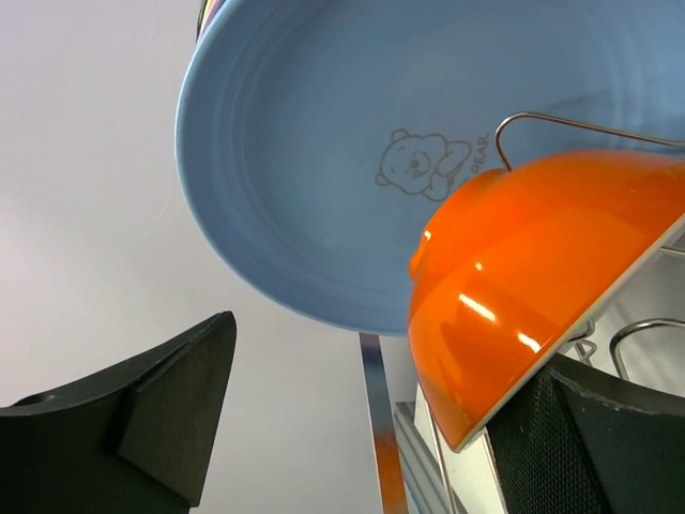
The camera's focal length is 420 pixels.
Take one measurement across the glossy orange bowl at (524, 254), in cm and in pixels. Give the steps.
True span ≈ 8.5 cm
Edge pixels: (415, 363), (628, 151)
Span in the image = √((628 - 415)² + (363 - 151)²) = 301 px
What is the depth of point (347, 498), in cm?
55.6
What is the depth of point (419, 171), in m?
0.184
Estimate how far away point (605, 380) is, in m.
0.087
